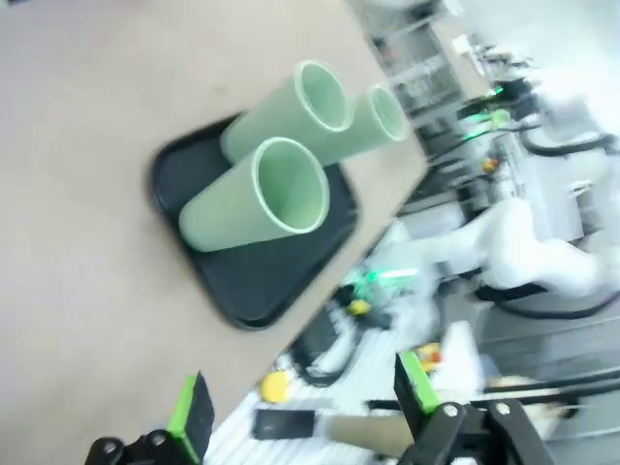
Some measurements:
Of point (282, 382) and the cups seen at (257, 194), nearest the camera position is the cups seen at (257, 194).
As far as I can tell, point (344, 410) is 744 mm from the camera.
Seen from the camera, point (272, 348) lies at a depth of 445 mm.
The depth of point (582, 61) exceeds that of point (123, 59) by 2490 mm.
From the cups seen at (257, 194) to point (344, 410) it is 654 mm.
The photo places point (257, 285) at a depth of 440 mm.
The straight-line distance between point (464, 162) and point (282, 382) is 1973 mm.
